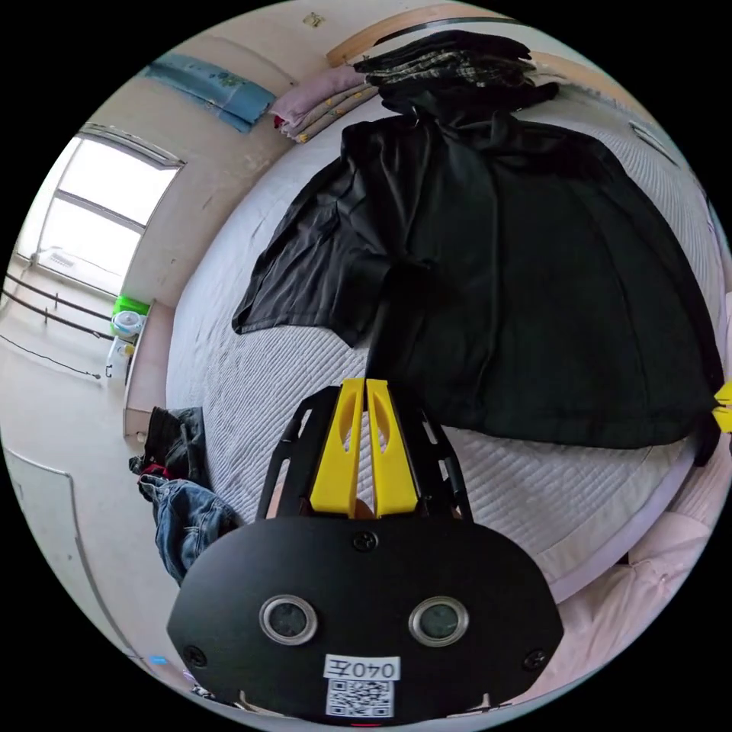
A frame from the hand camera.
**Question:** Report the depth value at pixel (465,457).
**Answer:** 18.2 cm

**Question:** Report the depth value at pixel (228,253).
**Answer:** 88.5 cm

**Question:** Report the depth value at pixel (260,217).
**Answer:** 75.4 cm

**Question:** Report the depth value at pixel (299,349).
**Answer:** 34.1 cm

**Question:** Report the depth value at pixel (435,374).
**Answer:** 21.7 cm

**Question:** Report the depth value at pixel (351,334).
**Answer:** 28.1 cm

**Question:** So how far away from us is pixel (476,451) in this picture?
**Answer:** 17.9 cm

